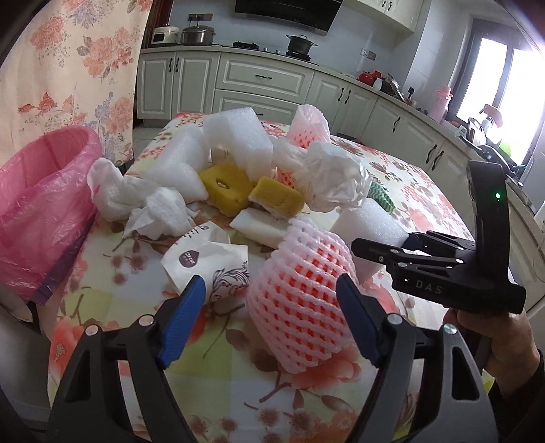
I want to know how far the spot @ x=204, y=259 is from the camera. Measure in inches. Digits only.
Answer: 5.6
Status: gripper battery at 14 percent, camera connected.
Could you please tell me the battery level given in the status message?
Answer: The gripper battery is at 14 percent.
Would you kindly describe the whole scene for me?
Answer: A table with a floral cover stands in a kitchen, with crumpled bags and other white and yellow items piled on it. A hand holds a black device on the right, and dark gripper fingers reach in from the bottom. Pale cabinets and a countertop line the background.
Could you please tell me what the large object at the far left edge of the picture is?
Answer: A pink, bin-like container
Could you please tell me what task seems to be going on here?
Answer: Crumpled bags and other items on a table appear to be getting picked up or sorted.
